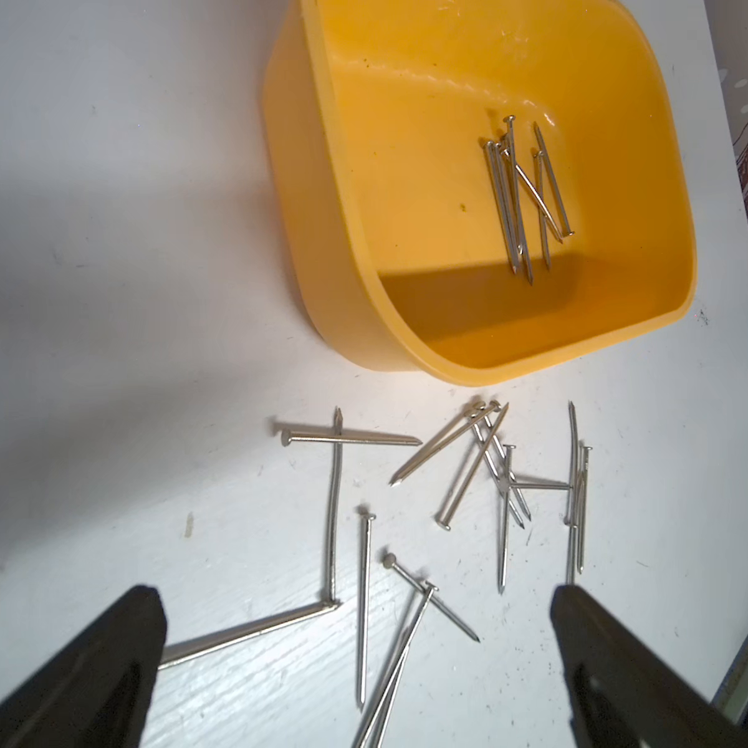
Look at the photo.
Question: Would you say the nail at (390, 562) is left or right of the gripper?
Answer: Right

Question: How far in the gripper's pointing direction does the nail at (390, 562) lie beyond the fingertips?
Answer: 0.067 metres

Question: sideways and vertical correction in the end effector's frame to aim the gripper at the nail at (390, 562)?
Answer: Right: 0.013 metres and down: 0.068 metres

